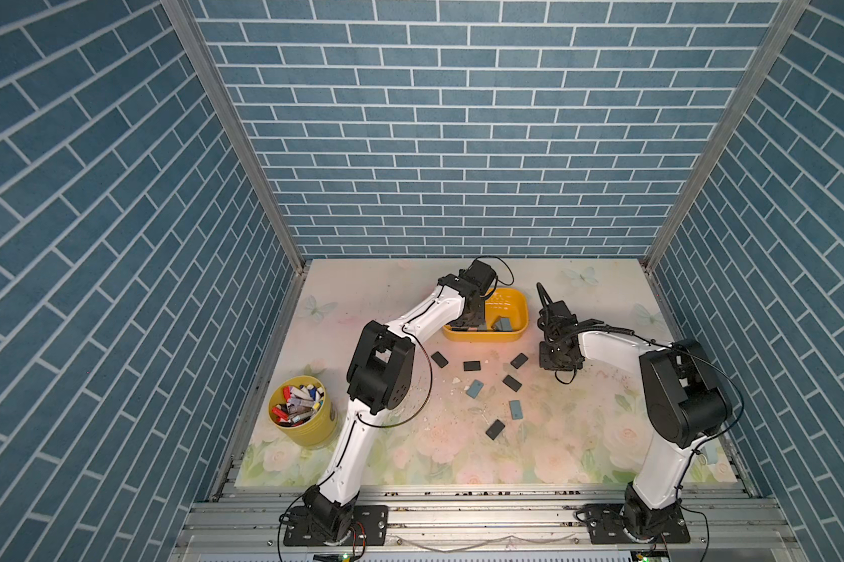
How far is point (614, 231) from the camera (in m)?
1.173
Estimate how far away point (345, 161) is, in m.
0.986
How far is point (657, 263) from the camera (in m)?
1.243
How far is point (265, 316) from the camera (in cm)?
107.6
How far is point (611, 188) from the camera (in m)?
1.056
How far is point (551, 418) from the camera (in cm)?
90.0
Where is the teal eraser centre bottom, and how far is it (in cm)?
(516, 413), 90.1 cm
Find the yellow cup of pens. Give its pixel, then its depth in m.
(299, 407), 0.807 m
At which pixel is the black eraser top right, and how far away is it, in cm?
(521, 359), 100.0 cm
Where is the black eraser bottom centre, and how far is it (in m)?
(492, 432), 0.874 m
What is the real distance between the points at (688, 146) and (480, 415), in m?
0.867
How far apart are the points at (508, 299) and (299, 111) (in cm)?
73.4
